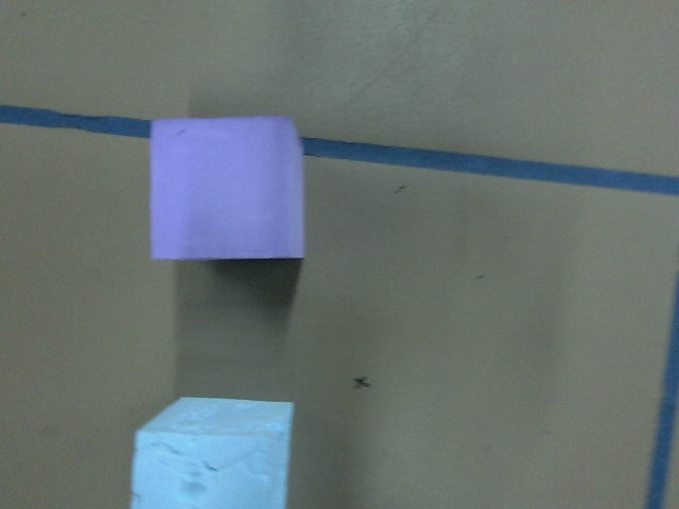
Is the spot at pixel (x=505, y=58) farther from the camera than the spot at pixel (x=206, y=213), or is it the other way around?

The spot at pixel (x=505, y=58)

Is the spot at pixel (x=236, y=148) farther from the camera than the spot at pixel (x=376, y=55), or is it the other way around?

The spot at pixel (x=376, y=55)

Work out how far the spot at pixel (x=412, y=259) is from the camera's viewpoint.

234 mm

Compute the depth of the spot at pixel (x=79, y=491) in camera coordinates.

238 mm

Give me the depth of the spot at pixel (x=372, y=255).

234 mm

